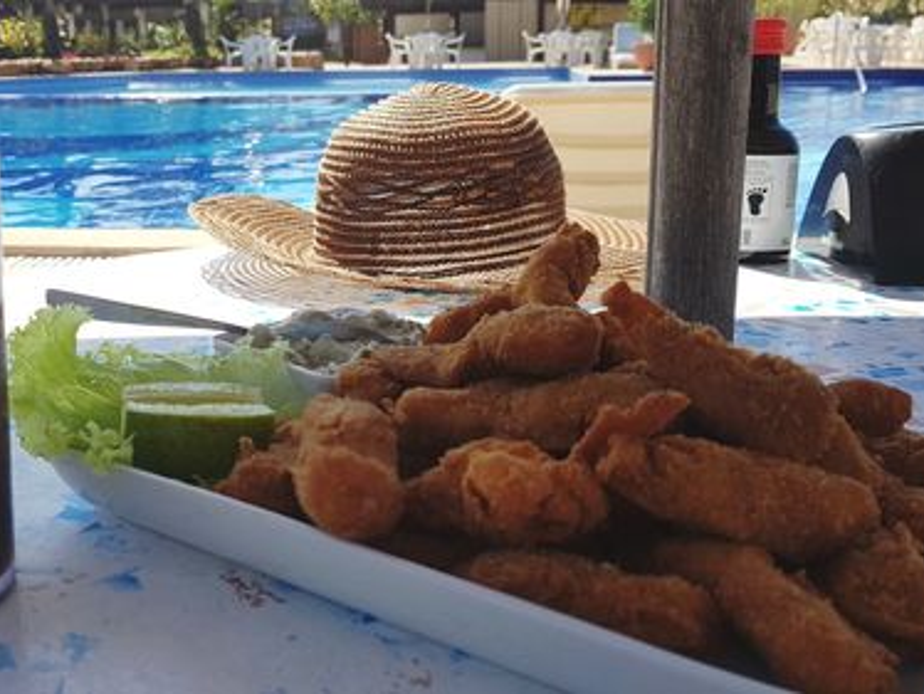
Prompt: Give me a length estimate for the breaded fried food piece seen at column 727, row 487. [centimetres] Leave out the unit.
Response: 9.2

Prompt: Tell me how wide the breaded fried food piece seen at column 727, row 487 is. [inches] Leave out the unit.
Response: 1.0

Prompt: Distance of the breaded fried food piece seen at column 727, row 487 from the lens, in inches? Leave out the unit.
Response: 19.7

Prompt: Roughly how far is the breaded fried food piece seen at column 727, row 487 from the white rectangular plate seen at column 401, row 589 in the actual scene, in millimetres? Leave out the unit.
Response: 104

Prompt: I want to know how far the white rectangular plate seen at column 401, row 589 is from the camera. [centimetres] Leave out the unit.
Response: 52.0

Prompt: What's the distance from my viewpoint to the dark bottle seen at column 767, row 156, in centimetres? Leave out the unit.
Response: 96.3

